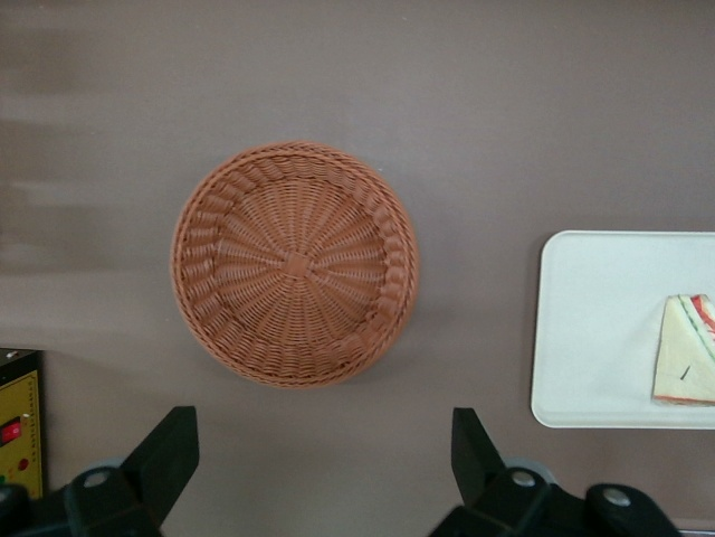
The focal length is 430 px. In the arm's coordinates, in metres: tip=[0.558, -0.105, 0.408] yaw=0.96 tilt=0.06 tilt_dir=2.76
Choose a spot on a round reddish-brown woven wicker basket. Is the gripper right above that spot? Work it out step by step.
Round reddish-brown woven wicker basket: pixel (294, 252)
Spot straight below the gripper: (354, 283)
Gap right in the image: about -0.075 m
Gap up in the image: about 0.041 m
Image right, in the arm's axes = (cos(yaw), sin(yaw)) = (cos(0.96), sin(0.96)) = (0.574, 0.819)
Image up, in the arm's axes = (-sin(yaw), cos(yaw)) = (-0.819, 0.574)
Move = gap right * image right + gap up * image up = -0.075 * (0.574, 0.819) + 0.041 * (-0.819, 0.574) = (-0.077, -0.038) m
Goal = tip + move = (0.558, -0.105) + (-0.077, -0.038) = (0.481, -0.143) m
Distance to move = sqrt((-0.077)^2 + (-0.038)^2) = 0.086 m
Lined up (within 0.02 m)? 0.086 >= 0.02, so no
